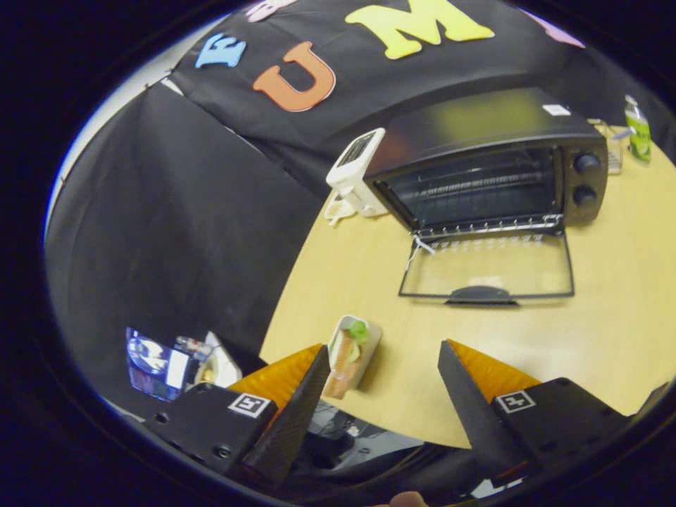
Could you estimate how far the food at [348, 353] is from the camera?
0.291 metres.
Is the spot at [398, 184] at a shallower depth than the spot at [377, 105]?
Yes.
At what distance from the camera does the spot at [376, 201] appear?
I'd estimate 0.494 metres.
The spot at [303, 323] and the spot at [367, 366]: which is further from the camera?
The spot at [303, 323] is further away.
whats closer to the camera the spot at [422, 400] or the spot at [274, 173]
It looks like the spot at [422, 400] is nearer.
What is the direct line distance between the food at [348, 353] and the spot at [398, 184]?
Somewhere around 0.286 metres.
